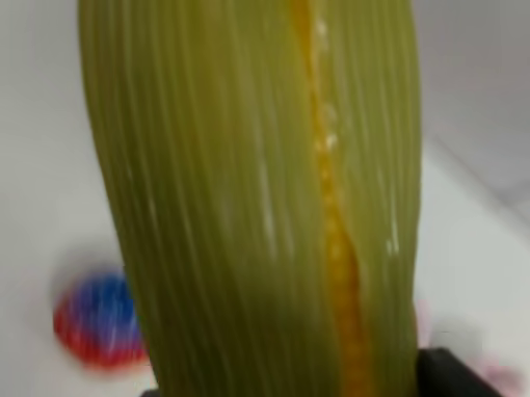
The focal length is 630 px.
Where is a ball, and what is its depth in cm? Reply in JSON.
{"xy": [99, 323], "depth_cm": 34.5}
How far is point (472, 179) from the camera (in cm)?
49.9
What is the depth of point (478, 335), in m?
0.48
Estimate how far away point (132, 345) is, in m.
0.35
